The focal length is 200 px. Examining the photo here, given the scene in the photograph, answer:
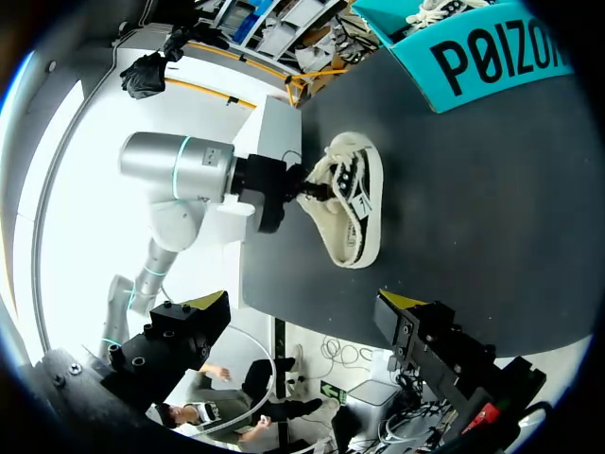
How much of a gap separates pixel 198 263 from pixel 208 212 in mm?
437

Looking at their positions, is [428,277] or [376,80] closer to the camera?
[428,277]

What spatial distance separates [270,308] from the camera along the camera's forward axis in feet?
1.852

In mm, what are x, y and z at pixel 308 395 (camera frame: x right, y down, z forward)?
(39, 1520, 1292)

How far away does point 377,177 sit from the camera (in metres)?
0.283

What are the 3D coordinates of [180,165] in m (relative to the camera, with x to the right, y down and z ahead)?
(-0.167, -0.081, 0.223)

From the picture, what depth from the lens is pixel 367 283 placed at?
0.322 m

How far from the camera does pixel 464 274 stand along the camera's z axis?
19.3 cm

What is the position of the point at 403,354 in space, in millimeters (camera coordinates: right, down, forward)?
(46, 60, 70)

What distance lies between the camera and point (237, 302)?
1.190 metres

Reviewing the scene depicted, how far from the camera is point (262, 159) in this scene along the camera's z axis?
288mm

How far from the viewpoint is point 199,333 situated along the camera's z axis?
0.072m

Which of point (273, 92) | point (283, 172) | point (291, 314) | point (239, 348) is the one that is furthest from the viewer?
point (273, 92)

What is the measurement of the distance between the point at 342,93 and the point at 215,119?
172.0 cm

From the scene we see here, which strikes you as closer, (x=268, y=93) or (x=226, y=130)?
(x=226, y=130)

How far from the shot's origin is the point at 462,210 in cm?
20.9

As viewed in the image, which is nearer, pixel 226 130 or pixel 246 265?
pixel 246 265

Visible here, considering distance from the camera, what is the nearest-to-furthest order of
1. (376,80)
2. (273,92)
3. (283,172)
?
1. (283,172)
2. (376,80)
3. (273,92)

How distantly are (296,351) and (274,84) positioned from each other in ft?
9.135

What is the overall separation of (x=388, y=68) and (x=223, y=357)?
2078 millimetres

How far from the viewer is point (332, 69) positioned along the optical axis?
5.502ft

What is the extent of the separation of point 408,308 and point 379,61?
54.6 cm

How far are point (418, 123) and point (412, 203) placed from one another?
0.485 feet
